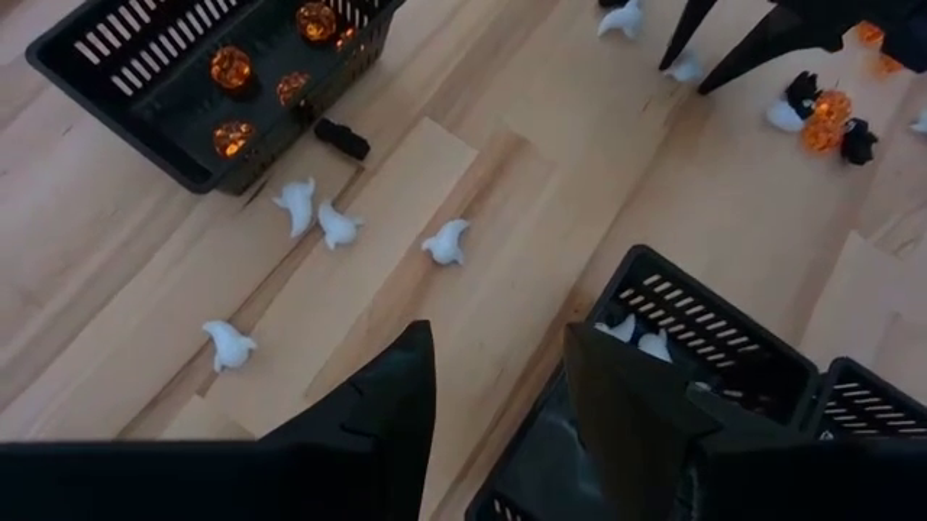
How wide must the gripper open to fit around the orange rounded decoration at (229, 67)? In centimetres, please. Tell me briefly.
Just about 2.2 cm.
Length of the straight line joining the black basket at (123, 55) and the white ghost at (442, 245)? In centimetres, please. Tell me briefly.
~20.1 cm
